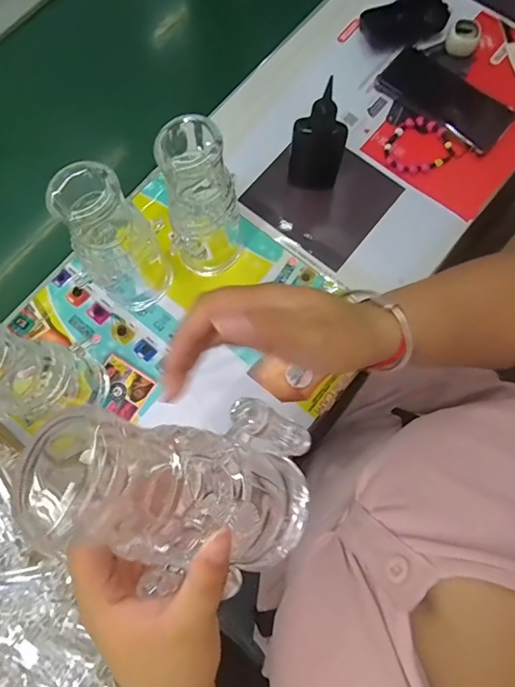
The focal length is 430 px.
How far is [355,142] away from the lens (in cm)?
52.8

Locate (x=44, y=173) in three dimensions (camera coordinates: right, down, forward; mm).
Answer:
(-455, -362, 919)

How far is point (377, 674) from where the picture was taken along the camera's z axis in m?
0.225

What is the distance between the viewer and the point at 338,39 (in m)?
0.570

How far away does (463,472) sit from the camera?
10.19 inches

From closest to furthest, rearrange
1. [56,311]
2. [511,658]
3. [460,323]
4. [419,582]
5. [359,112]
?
[511,658], [419,582], [460,323], [56,311], [359,112]

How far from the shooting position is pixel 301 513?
28.8cm

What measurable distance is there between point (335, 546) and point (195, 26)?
0.877m

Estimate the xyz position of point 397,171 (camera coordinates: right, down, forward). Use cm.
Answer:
(16.7, -20.6, 51.4)

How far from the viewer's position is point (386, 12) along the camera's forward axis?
0.550 meters

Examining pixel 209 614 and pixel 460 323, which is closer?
pixel 209 614

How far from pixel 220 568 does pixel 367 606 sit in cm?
10.3

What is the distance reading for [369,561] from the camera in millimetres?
271

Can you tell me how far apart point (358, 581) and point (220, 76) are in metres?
0.872

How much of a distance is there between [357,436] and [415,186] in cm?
30.8

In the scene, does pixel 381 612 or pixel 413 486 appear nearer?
pixel 381 612

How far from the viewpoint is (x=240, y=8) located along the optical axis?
0.738 meters

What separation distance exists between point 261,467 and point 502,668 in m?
0.150

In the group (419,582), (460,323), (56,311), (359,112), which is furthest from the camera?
(359,112)

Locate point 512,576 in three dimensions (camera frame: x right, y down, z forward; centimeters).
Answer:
(12.6, 11.5, 21.3)

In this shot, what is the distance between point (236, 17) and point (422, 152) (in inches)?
18.46

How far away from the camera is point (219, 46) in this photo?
0.790 metres

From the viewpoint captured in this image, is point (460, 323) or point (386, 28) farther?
point (386, 28)
